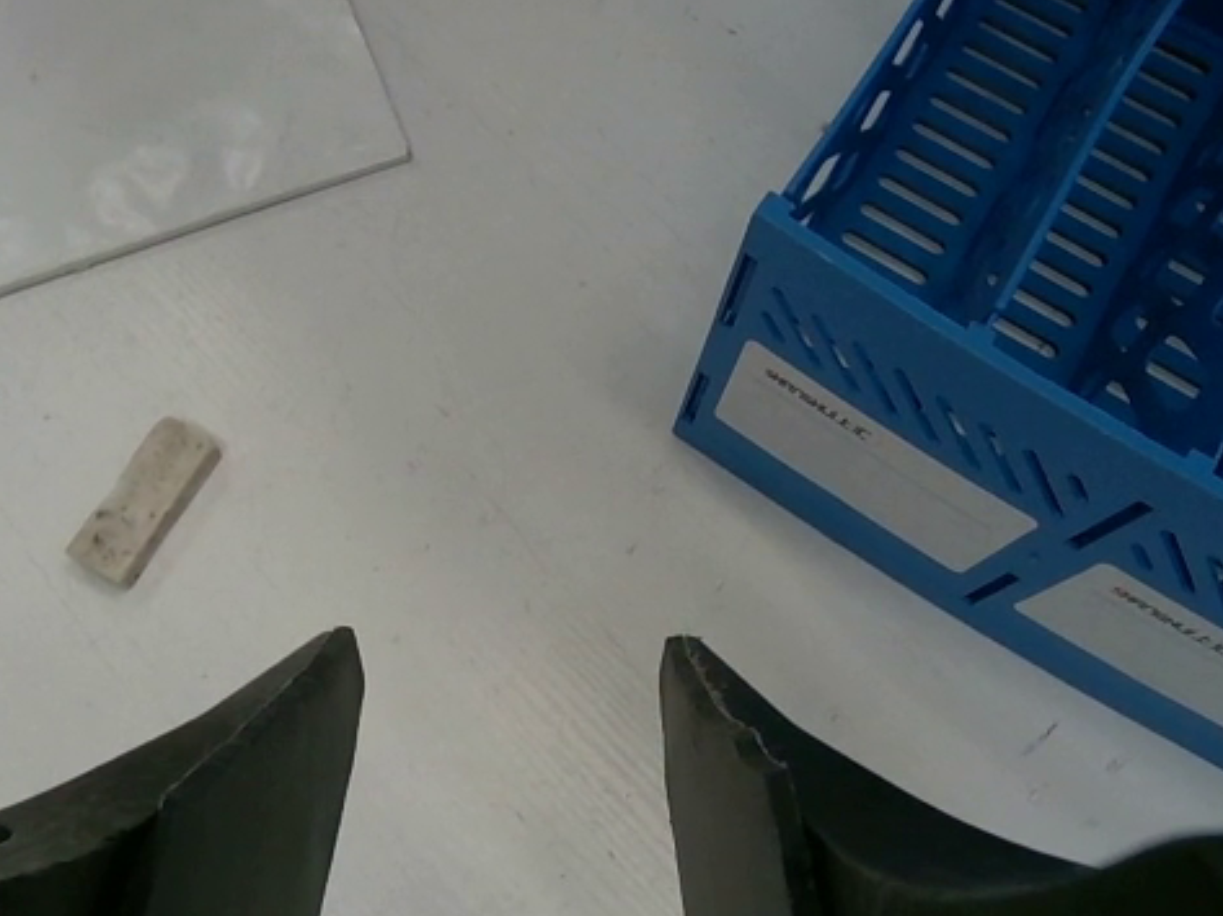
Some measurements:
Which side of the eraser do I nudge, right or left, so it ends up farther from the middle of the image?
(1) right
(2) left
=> 1
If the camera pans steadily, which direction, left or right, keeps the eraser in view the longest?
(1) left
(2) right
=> 1
